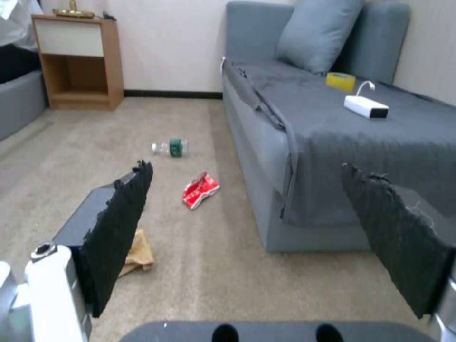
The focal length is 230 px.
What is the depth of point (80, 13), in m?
1.488
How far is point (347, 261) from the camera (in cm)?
71.2
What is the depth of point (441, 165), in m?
0.606
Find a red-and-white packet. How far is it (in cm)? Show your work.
Pixel: (203, 186)
Endpoints: (185, 204), (212, 177)
Span in the image = sqrt((212 - 185)**2 + (204 - 177)**2) = 38 px
True span ~ 15.7 cm
Depth = focal length * true span / span in the image = 230 * 15.7 / 38 = 95.0 cm
